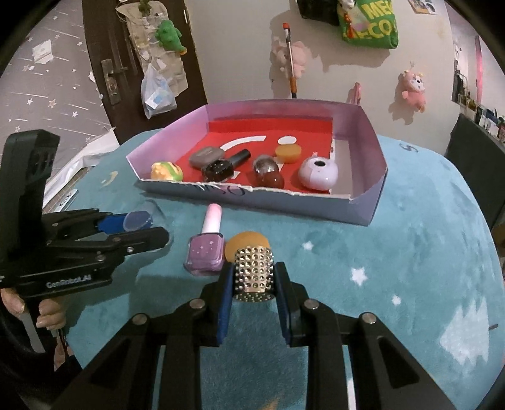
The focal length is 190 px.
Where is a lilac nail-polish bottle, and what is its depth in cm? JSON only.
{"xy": [205, 252], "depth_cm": 15.7}
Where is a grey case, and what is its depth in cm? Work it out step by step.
Position in the image: (207, 156)
Edge pixels: (190, 165), (220, 148)
Size in pixels = sqrt((220 - 190)**2 + (165 - 148)**2) = 34 px
Real size ~ 5.3 cm
Depth = focal length * real size / size in pixels = 190 * 5.3 / 34 = 29.6 cm
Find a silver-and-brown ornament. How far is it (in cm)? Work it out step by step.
Position in the image: (268, 173)
Edge pixels: (256, 178), (278, 168)
Size in pixels = sqrt((278 - 256)**2 + (178 - 168)**2) = 24 px
Real size ~ 2.9 cm
Depth = focal length * real size / size in pixels = 190 * 2.9 / 24 = 23.0 cm
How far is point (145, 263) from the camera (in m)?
0.18
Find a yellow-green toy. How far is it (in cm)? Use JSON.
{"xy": [166, 172], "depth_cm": 22.2}
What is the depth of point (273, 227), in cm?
18.9
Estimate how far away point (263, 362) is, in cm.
10.7
